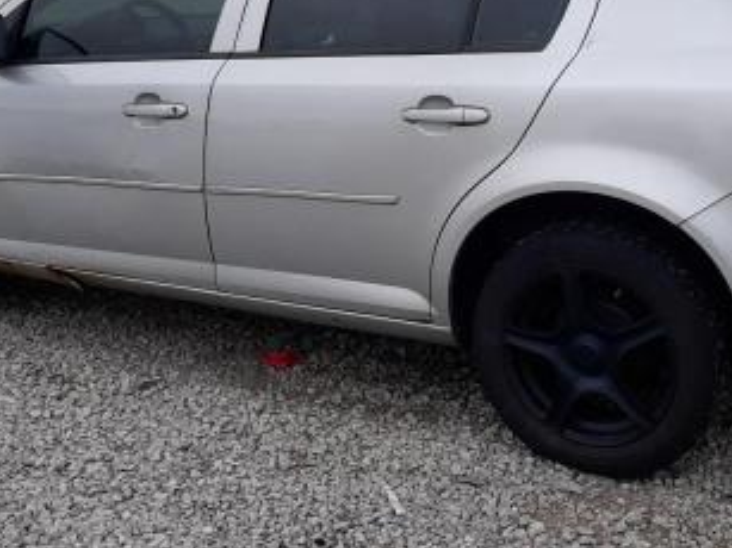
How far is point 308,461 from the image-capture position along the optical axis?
3253 mm

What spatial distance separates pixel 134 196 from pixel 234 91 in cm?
54

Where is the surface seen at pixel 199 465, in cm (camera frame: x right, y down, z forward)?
(-47, 53, 326)

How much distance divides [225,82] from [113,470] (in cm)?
116

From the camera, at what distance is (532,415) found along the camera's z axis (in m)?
3.11

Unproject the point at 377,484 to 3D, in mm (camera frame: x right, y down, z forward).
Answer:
(34, 565, 3110)

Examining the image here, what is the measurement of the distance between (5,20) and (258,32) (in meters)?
1.07

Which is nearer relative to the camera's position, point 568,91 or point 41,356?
point 568,91

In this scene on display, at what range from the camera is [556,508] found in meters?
2.93

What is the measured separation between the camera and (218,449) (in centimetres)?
335

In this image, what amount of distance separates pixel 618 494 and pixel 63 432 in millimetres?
1651

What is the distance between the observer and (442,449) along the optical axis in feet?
10.8

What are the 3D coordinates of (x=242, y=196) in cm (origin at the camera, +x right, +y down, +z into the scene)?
(-37, -23, 339)

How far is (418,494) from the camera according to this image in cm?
305

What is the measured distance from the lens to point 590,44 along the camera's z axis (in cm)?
282

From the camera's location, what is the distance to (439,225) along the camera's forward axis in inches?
119

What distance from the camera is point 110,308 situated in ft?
15.0

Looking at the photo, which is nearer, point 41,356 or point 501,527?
point 501,527

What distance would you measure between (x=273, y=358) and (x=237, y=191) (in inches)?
31.1

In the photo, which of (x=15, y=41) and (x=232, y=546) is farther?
(x=15, y=41)

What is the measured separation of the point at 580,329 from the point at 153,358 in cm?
169
